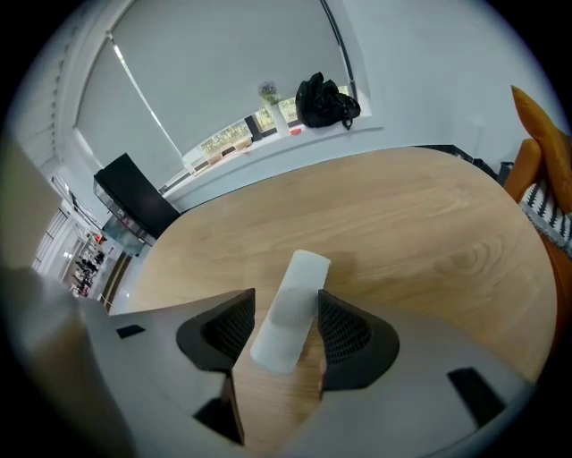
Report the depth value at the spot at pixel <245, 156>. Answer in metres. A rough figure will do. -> 0.98
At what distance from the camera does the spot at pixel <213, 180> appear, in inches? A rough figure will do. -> 45
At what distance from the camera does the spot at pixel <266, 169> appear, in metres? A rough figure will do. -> 1.07
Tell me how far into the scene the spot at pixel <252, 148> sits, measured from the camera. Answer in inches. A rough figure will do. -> 38
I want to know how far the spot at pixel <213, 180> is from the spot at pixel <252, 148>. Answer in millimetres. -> 498
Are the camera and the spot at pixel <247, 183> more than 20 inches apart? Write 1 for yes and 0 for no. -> 1
